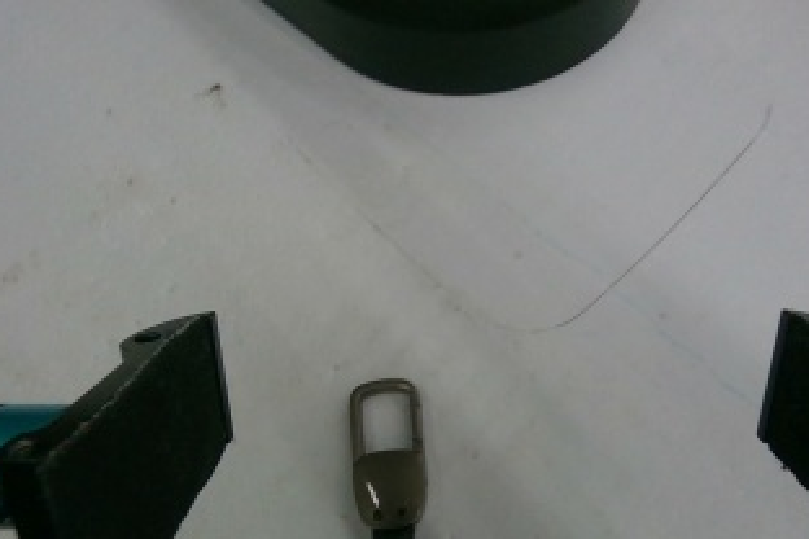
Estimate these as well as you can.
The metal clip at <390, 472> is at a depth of 6.2 inches.
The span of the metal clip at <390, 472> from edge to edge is 0.8 inches.
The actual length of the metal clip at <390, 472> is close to 1.7 inches.
